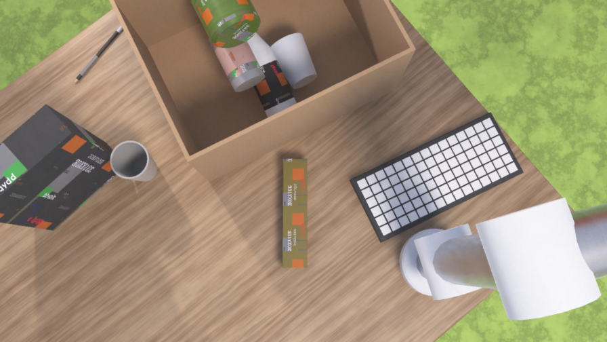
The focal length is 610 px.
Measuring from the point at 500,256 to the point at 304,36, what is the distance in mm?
718

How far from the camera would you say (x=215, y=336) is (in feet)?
3.642

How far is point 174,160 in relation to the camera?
116.1cm

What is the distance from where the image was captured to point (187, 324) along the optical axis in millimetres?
1113

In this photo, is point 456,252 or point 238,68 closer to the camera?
point 456,252

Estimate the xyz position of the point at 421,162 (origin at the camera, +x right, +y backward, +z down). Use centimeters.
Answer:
(22.1, -114.4, -1.6)

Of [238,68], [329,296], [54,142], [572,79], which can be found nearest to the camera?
[54,142]

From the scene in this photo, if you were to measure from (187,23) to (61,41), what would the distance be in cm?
103.3

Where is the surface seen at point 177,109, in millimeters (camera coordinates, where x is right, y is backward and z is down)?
(-240, -1159, -117)

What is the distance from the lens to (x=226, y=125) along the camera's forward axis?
116.9cm

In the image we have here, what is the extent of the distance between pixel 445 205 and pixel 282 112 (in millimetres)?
383

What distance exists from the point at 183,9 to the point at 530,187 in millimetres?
729

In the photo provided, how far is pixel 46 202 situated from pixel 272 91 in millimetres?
429

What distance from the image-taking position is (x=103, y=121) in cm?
117.3

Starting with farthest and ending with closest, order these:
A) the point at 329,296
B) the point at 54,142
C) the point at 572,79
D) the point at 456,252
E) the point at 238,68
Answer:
the point at 572,79 → the point at 329,296 → the point at 238,68 → the point at 54,142 → the point at 456,252

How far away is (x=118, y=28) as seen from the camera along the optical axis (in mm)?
1195

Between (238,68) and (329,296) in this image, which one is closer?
(238,68)

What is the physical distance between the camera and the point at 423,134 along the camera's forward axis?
117.0 cm

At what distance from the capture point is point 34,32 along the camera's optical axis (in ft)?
6.646

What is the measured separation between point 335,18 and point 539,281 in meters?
0.763

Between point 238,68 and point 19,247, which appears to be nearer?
point 238,68

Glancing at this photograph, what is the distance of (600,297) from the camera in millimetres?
1893

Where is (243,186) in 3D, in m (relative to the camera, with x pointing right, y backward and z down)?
(-0.113, -1.153, 0.029)
